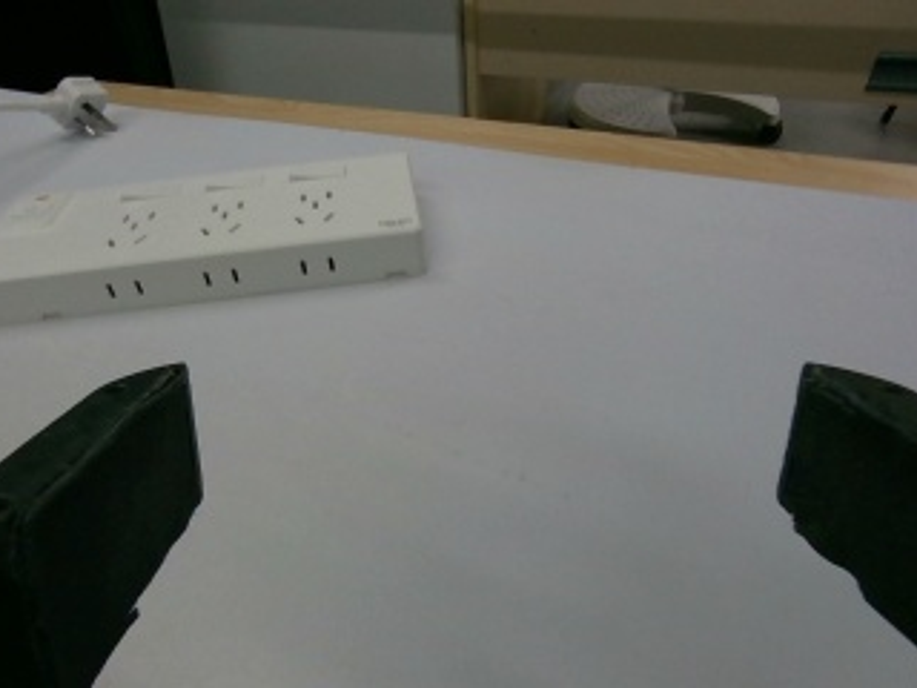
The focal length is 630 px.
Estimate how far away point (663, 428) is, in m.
0.208
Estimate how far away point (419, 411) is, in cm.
22.2
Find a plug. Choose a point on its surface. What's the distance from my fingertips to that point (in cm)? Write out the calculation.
Where the fingertips would meet: at (480, 379), depth ≈ 11.2 cm
Plug: at (81, 96), depth ≈ 45.0 cm
Forward = object depth - fingertip depth = 45.0 - 11.2 = 33.8 cm
Right of the fingertips ≈ -26.4 cm
Down from the fingertips ≈ -18.7 cm
Total distance = sqrt(forward^2 + right^2 + down^2) = sqrt(33.8^2 + (-26.4)^2 + (-18.7)^2) = 46.8 cm
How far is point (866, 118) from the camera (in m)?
1.733
